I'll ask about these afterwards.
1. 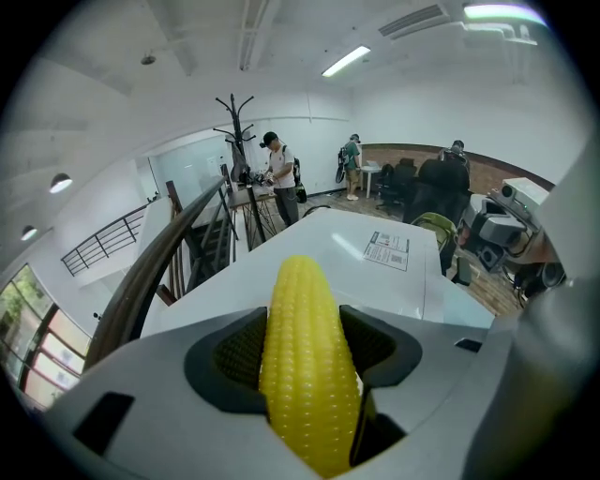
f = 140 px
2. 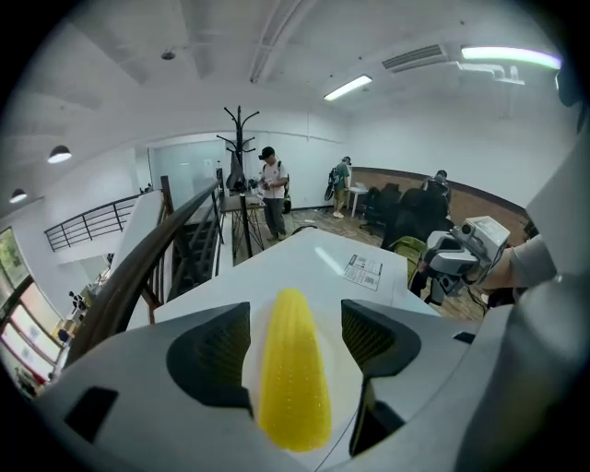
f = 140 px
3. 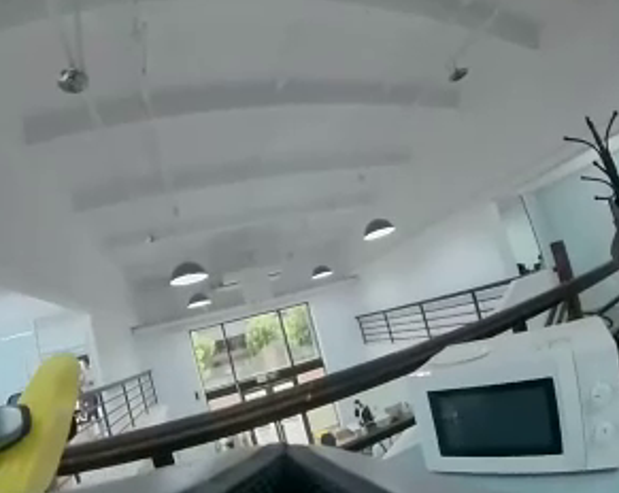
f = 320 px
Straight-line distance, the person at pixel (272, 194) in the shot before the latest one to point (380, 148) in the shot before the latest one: 3.02 meters.
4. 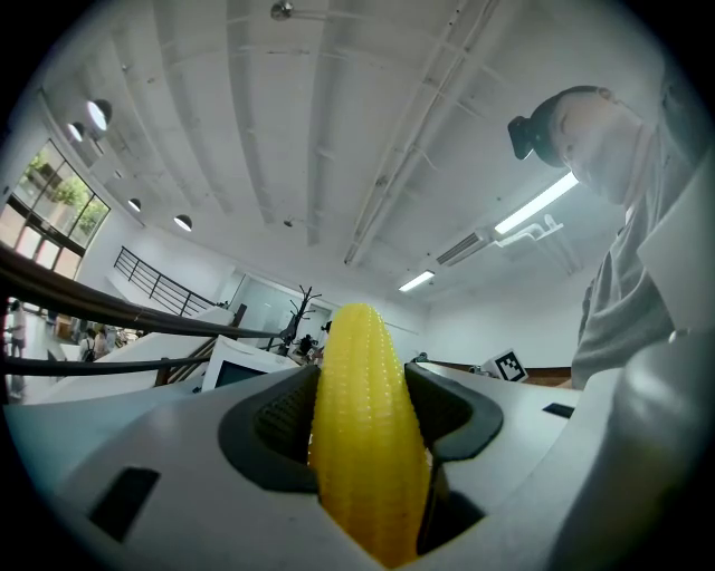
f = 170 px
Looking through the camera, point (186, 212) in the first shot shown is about 0.56 meters away.
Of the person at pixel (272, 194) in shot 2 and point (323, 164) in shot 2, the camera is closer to the person at pixel (272, 194) in shot 2.
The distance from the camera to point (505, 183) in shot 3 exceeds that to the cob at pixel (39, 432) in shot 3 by 4.11 meters.
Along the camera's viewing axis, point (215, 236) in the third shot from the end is 1.94 meters out.
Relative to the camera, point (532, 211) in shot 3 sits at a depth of 4.95 meters.
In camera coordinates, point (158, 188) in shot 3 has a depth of 4.17 meters.
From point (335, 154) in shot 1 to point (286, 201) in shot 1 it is 2.67 meters.
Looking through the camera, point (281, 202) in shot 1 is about 2.16 meters away.
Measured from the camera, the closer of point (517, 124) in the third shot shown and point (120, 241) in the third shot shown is point (517, 124) in the third shot shown.
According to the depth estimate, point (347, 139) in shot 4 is 1.89 meters from the camera.
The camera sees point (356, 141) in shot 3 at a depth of 4.82 meters.
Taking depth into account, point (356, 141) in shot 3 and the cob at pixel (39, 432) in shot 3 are 5.05 meters apart.
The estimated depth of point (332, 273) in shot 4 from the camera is 4.69 meters.
